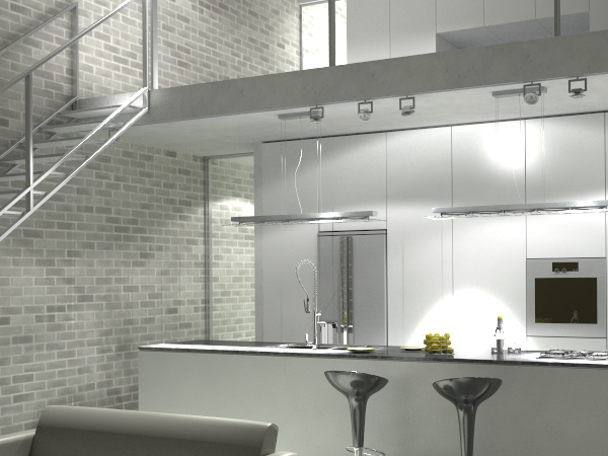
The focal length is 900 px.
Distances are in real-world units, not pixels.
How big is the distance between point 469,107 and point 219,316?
421cm

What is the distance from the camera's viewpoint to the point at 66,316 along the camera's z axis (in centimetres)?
860

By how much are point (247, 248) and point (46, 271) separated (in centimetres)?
261

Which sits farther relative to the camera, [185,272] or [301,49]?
[301,49]

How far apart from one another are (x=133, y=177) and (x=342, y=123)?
8.08 ft

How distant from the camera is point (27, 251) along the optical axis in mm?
8209

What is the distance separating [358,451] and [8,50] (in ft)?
15.5

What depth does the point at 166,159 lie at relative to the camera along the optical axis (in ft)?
33.0

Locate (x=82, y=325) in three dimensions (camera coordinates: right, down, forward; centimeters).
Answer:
(-216, 96, 878)

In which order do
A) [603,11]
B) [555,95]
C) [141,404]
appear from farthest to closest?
[603,11]
[141,404]
[555,95]

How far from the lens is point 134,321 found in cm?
945

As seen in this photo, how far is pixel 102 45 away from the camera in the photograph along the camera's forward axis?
921cm

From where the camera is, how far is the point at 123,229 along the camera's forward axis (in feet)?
30.7

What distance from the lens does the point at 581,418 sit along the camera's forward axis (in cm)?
594

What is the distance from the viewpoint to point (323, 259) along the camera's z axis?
29.7 ft

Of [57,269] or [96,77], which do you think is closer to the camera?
[57,269]

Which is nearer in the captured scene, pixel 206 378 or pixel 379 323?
pixel 206 378

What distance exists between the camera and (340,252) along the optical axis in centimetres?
893

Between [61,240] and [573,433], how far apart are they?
5.04 m

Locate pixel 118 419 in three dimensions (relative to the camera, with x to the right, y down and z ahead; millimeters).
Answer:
(-1196, 1229, 5750)

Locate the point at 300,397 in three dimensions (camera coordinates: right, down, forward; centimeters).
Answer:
(-3, 133, 699)

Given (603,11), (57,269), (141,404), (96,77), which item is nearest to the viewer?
(141,404)

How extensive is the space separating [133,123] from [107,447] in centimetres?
341
